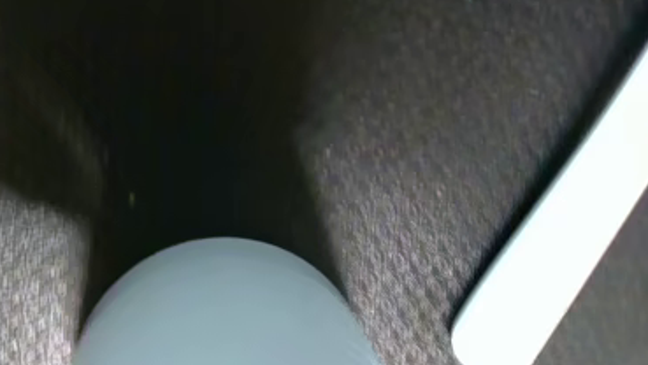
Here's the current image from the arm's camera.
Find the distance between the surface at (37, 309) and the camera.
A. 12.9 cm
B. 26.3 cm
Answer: A
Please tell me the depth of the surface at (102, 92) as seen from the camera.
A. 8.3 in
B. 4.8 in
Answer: B
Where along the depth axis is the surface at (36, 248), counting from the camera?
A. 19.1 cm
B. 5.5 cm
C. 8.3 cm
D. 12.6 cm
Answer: D
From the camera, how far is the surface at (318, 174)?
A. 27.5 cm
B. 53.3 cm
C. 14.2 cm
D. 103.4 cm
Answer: C
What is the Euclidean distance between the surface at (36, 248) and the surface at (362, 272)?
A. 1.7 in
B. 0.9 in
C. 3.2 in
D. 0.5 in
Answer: C
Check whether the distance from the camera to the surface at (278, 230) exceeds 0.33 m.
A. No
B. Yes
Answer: A
